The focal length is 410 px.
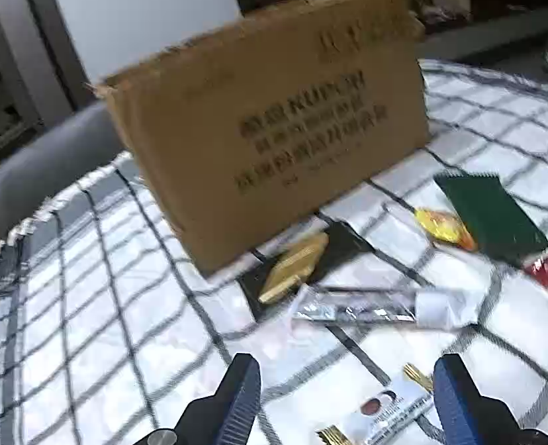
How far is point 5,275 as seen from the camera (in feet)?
1.594

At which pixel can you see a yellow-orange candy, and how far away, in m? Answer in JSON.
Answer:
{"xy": [444, 226], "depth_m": 0.229}

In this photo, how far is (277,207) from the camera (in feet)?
0.986

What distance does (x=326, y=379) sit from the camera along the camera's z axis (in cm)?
19.5

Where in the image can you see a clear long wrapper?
(384,309)

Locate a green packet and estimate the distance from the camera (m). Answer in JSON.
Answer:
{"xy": [494, 216], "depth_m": 0.224}

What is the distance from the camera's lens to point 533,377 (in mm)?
148

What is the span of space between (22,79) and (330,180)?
5.142 feet

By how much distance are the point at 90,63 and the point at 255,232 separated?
126.2cm

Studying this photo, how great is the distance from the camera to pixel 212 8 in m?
1.333

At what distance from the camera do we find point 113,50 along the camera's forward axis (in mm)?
1254

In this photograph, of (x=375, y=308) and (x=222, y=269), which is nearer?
(x=375, y=308)

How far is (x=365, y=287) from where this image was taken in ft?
0.778

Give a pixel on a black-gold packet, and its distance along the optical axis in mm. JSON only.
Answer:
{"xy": [295, 263], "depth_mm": 262}

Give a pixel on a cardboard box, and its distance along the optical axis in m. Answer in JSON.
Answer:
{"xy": [272, 120], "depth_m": 0.271}

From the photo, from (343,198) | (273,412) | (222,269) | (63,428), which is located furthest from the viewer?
(343,198)

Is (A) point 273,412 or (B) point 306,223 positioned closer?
(A) point 273,412

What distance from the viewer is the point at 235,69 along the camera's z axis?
0.803 feet

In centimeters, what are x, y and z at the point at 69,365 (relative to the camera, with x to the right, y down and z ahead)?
(-16.6, 10.6, 27.8)

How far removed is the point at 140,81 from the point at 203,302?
0.494 ft

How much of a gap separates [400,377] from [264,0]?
12.461 feet

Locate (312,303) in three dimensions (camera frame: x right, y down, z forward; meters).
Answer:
(0.021, 0.045, 0.225)
